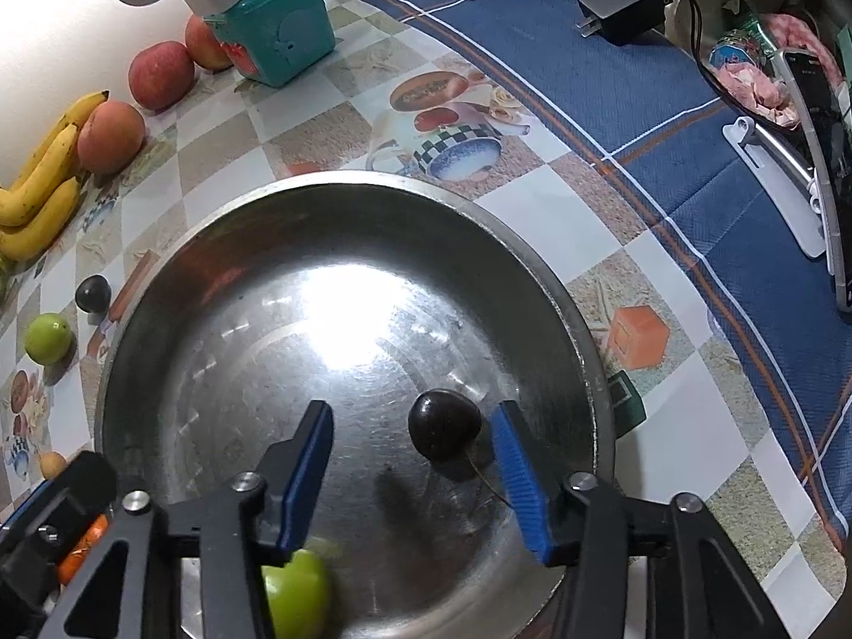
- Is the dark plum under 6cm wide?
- Yes.
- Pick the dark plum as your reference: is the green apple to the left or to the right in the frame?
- Left.
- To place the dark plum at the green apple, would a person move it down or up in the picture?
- Down.
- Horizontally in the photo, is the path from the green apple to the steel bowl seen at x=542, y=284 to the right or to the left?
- Right.
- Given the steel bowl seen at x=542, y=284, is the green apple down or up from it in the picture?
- Down.
